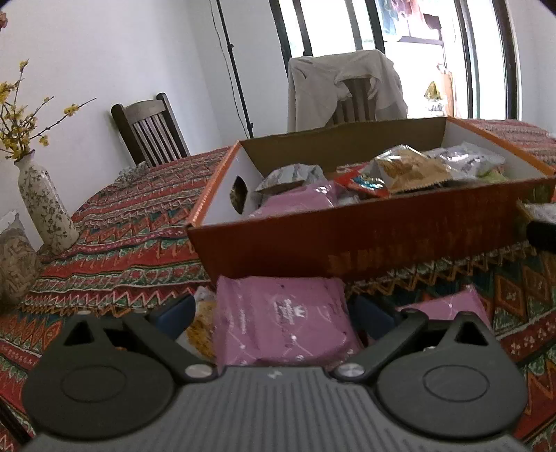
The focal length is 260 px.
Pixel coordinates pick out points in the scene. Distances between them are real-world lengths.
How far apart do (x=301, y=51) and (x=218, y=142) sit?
3.077ft

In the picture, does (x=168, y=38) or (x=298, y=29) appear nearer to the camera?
(x=168, y=38)

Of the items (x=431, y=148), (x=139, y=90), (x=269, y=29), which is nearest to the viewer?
(x=431, y=148)

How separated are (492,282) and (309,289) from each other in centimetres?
14.9

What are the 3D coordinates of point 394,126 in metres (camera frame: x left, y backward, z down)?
(-0.169, -0.322, -0.150)

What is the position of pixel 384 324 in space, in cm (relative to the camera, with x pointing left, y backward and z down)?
(-4.7, -10.1, 4.0)

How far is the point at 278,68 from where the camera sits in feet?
5.232

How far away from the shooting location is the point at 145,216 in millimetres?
378

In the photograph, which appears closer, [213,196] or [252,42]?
[213,196]

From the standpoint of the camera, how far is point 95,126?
594mm

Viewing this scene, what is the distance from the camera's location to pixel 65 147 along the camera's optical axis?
1.572ft

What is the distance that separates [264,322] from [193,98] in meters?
1.598

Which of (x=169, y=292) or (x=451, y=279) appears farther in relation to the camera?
(x=169, y=292)

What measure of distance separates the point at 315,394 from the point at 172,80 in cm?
146.6

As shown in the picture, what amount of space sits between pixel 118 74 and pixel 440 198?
102.0 centimetres

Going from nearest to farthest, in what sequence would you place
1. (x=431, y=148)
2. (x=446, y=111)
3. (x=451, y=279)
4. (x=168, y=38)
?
(x=451, y=279) < (x=431, y=148) < (x=168, y=38) < (x=446, y=111)

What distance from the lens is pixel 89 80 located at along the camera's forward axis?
1.776 ft

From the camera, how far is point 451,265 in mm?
173

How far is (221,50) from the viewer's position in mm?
1460

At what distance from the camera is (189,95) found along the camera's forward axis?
1324 millimetres

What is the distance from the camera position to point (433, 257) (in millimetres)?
174

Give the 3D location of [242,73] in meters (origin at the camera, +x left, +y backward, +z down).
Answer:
(0.232, -1.567, -1.106)

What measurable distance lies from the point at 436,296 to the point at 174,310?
0.169m
